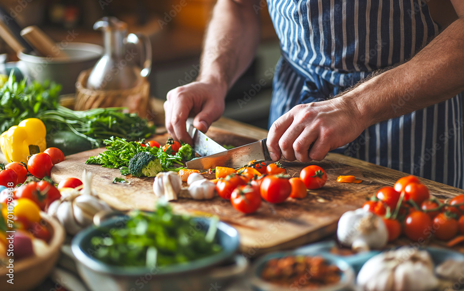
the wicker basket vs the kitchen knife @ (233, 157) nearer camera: The kitchen knife.
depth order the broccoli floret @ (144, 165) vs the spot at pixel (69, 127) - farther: The spot at pixel (69, 127).
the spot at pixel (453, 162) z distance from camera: 1.36 meters.
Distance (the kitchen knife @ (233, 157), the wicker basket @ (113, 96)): 0.46 meters.
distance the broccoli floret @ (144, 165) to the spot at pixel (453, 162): 0.67 meters.
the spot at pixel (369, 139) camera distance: 1.37 meters.
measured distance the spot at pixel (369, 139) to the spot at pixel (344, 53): 0.20 meters.
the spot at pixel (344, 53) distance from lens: 1.30 meters.
